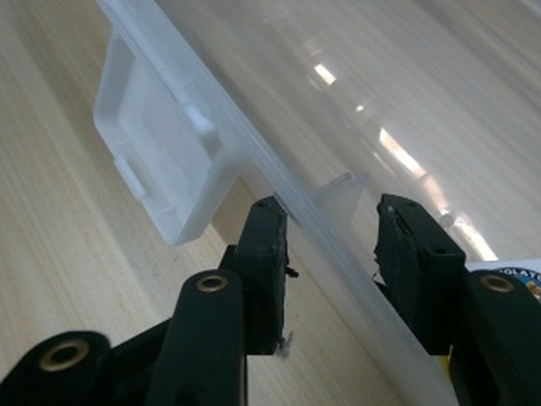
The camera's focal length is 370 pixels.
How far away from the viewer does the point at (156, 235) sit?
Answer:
It's about 19.1 centimeters away.
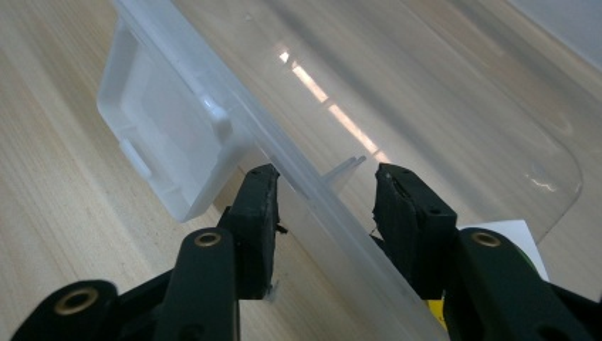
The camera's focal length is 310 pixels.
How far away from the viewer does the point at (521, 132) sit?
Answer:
It's about 20.7 centimeters away.
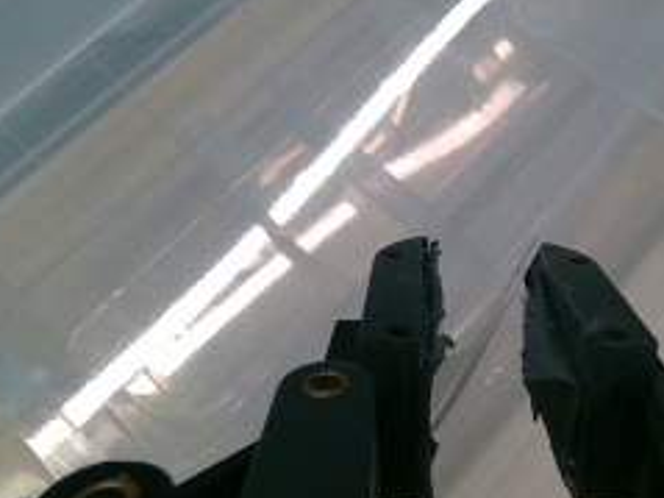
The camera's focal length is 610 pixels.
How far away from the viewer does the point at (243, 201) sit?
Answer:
It's about 32.5 centimeters away.
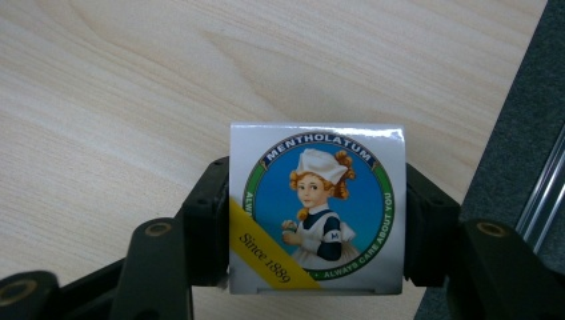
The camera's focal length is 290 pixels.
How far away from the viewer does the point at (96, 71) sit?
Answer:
It's about 13.4 centimeters away.
